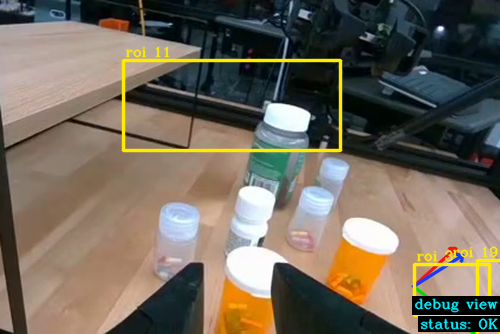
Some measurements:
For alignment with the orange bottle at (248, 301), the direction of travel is right.
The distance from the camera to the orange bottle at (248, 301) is 0.247 metres.
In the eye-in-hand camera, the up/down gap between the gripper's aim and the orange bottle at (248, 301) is 0.080 metres down.
